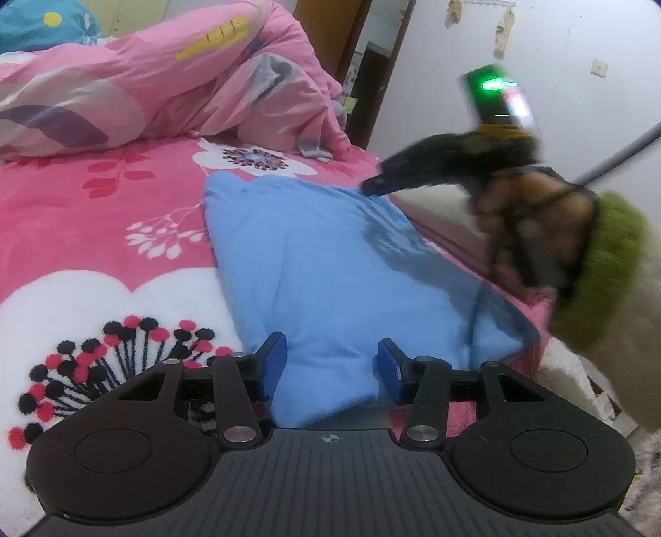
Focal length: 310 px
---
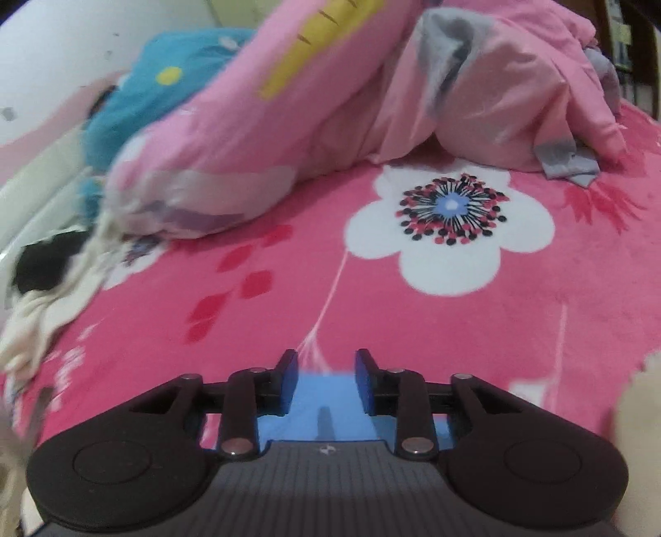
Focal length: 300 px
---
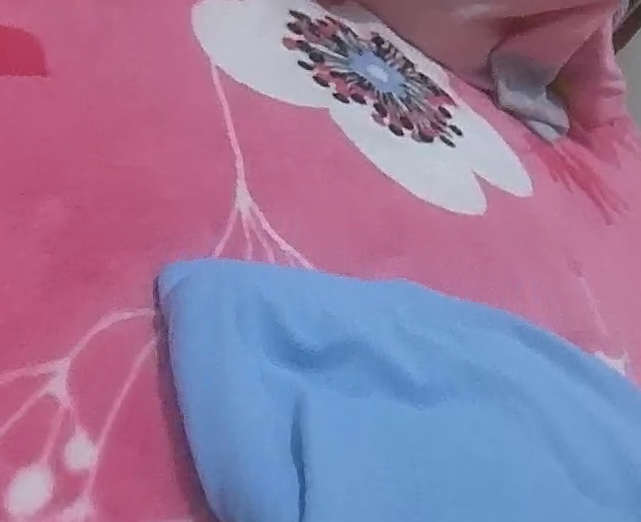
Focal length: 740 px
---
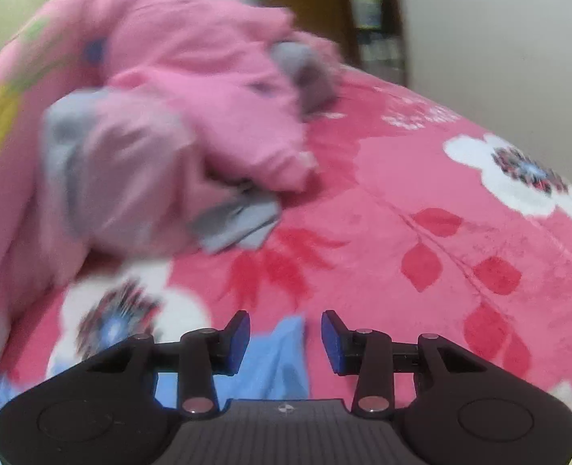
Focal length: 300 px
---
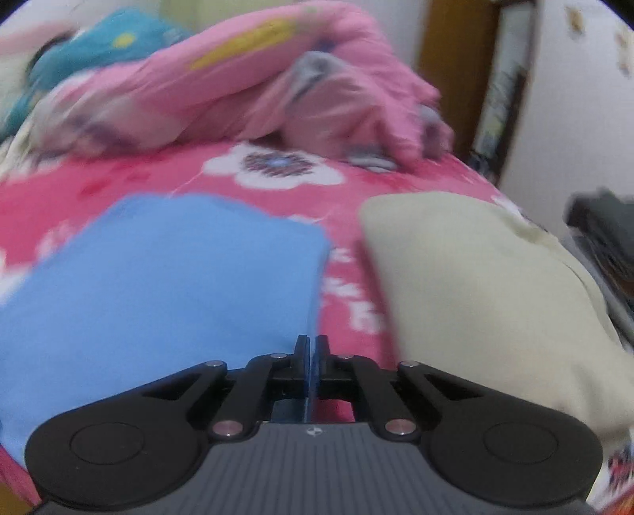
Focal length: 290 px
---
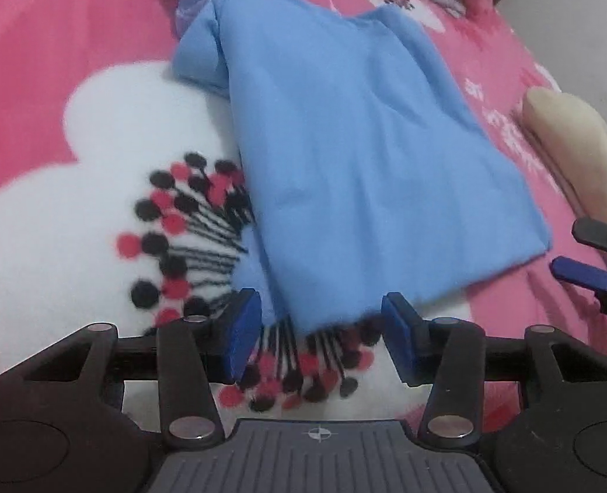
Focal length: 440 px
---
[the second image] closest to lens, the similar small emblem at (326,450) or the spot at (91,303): The similar small emblem at (326,450)
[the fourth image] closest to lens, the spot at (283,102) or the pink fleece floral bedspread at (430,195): The pink fleece floral bedspread at (430,195)
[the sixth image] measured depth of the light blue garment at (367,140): 22 cm
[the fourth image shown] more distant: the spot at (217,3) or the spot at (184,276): The spot at (217,3)
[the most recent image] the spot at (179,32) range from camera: 23 cm
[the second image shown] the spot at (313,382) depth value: 21 cm
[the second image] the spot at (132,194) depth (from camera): 44 cm
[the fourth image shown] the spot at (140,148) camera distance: 24 cm
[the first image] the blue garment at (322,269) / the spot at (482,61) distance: 184 cm
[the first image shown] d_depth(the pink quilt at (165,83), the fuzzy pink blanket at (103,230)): 18 cm
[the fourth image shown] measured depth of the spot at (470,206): 29 cm
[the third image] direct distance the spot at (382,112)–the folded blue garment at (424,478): 27 cm
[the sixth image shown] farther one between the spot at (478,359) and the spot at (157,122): The spot at (157,122)
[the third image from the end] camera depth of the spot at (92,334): 28 cm
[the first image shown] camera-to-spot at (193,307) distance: 16 cm
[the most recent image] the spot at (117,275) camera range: 14 cm
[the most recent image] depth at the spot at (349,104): 22 cm
